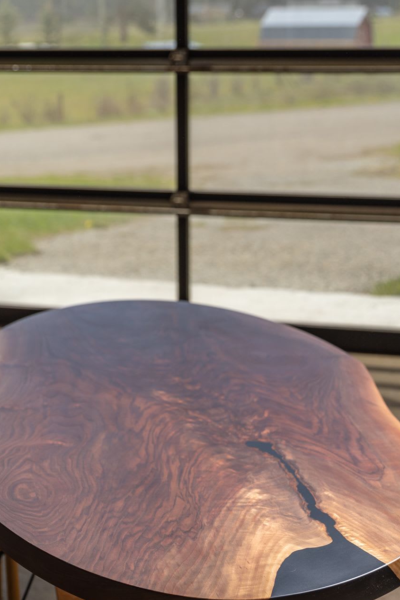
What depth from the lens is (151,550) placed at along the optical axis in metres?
1.58

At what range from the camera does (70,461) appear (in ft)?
6.25

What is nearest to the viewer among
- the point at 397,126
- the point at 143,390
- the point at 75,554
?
the point at 75,554

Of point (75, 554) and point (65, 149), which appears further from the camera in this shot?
point (65, 149)

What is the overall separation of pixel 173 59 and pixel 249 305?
46.8 inches

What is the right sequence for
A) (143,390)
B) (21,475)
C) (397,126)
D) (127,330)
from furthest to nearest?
(397,126), (127,330), (143,390), (21,475)

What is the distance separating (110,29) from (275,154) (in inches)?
38.9

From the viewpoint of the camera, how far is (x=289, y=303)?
205 inches

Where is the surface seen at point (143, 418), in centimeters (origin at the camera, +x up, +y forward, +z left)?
(-23, 212, 11)

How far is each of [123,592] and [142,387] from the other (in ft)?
2.77

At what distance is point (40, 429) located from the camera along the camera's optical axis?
207 cm

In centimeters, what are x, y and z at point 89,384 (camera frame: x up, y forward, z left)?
(-18, 234, 24)

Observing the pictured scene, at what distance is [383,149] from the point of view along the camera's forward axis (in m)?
4.93

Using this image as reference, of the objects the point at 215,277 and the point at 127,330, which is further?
the point at 215,277

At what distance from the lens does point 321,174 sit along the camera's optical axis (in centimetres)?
506

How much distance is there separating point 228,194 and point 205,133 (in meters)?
0.30

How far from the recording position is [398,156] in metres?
4.93

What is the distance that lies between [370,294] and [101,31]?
1776 mm

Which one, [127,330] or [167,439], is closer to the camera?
[167,439]

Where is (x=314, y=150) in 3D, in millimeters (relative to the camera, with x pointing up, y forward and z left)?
(676, 5042, -517)

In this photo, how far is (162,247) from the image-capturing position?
5312 mm

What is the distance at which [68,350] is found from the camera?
2616 millimetres

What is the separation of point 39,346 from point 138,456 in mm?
801
